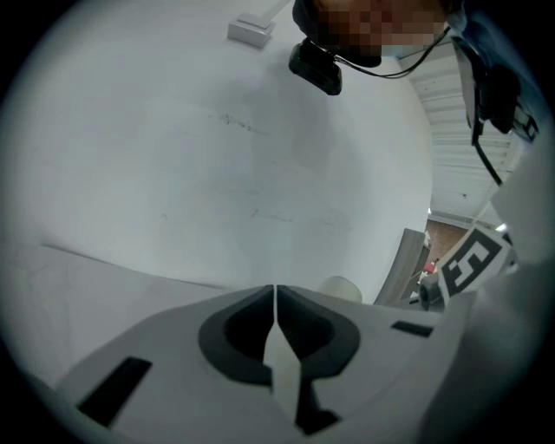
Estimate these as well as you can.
### Quick one: how much further out is the point at [349, 177] than the point at [272, 148]?
88 millimetres

### The point at [165, 161] from the point at [212, 285], distance?
242 millimetres

### If I'm looking through this camera, how far away is the point at [195, 188]?
189 millimetres

### I want the one farther from the camera, the point at [165, 161] or the point at [212, 285].
The point at [212, 285]

### Less than 500 millimetres between the lens and the point at [287, 125]?
Yes

### Straight-line distance, the point at [192, 263] to the point at [272, 148]?
258 millimetres

